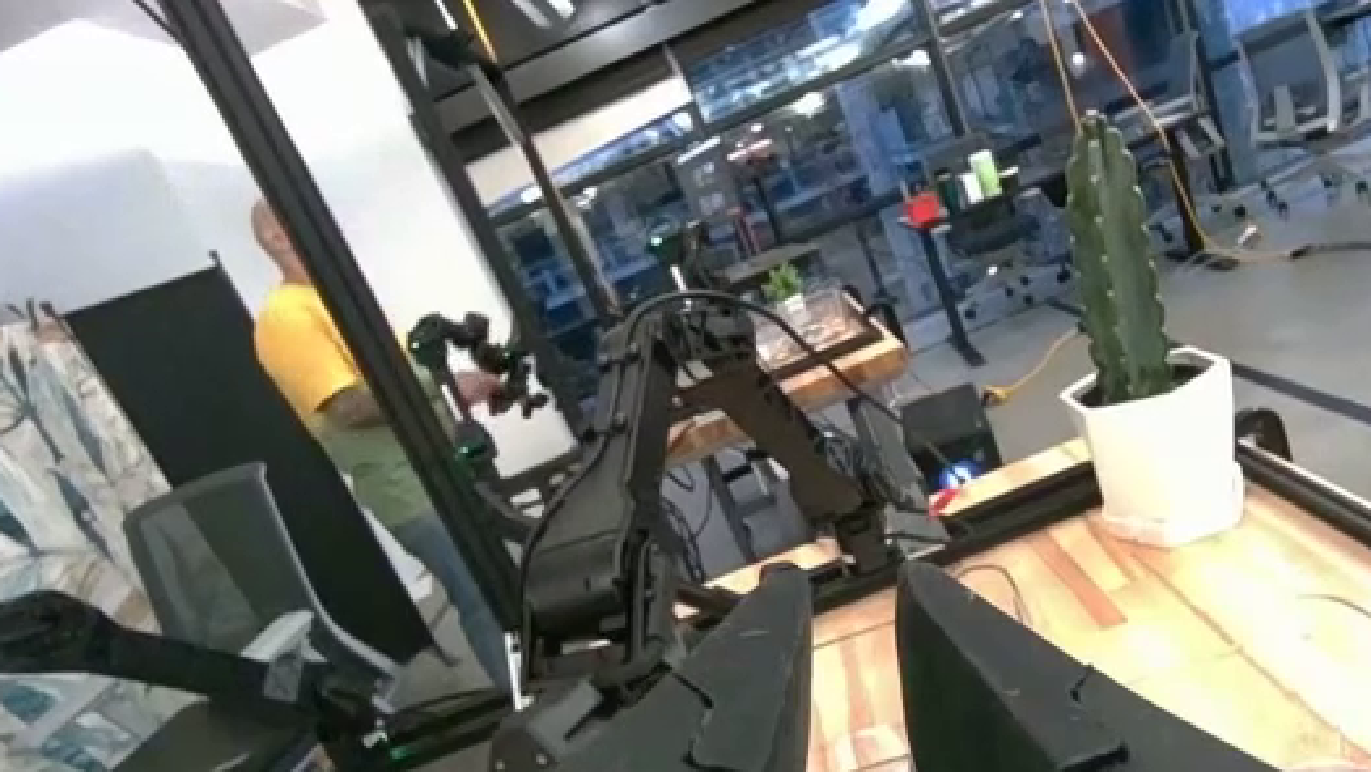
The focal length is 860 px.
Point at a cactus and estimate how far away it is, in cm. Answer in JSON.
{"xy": [1102, 194], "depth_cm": 67.7}
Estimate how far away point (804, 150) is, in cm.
474.7
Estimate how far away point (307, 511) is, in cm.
309.6
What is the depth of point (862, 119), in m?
4.710
